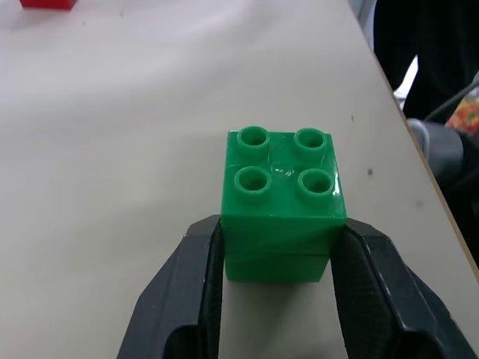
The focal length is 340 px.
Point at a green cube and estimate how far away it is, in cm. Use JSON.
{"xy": [283, 207], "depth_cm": 8.8}
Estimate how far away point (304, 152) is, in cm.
9.8
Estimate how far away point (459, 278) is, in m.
0.112
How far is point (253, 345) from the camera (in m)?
0.095
